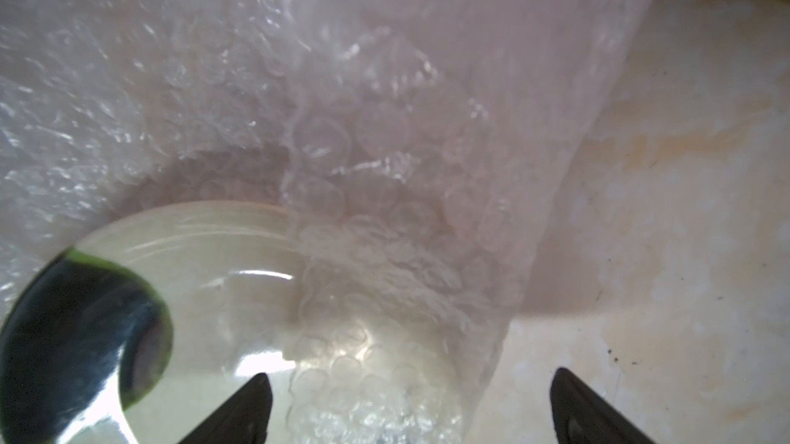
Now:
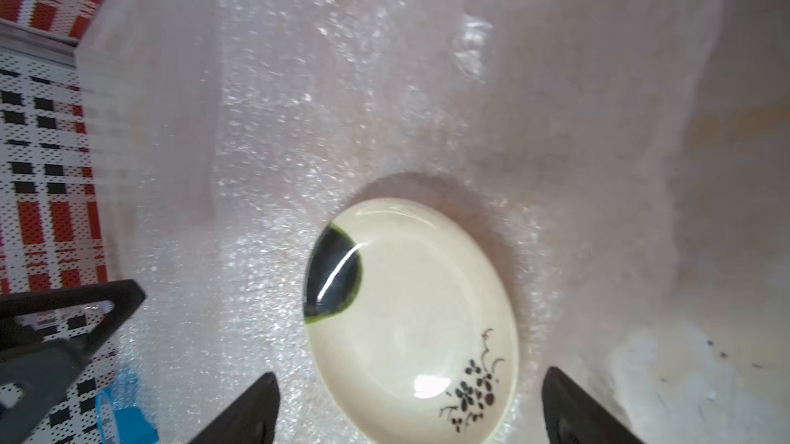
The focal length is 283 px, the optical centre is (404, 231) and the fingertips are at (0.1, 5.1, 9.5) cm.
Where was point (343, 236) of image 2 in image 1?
[116, 273]
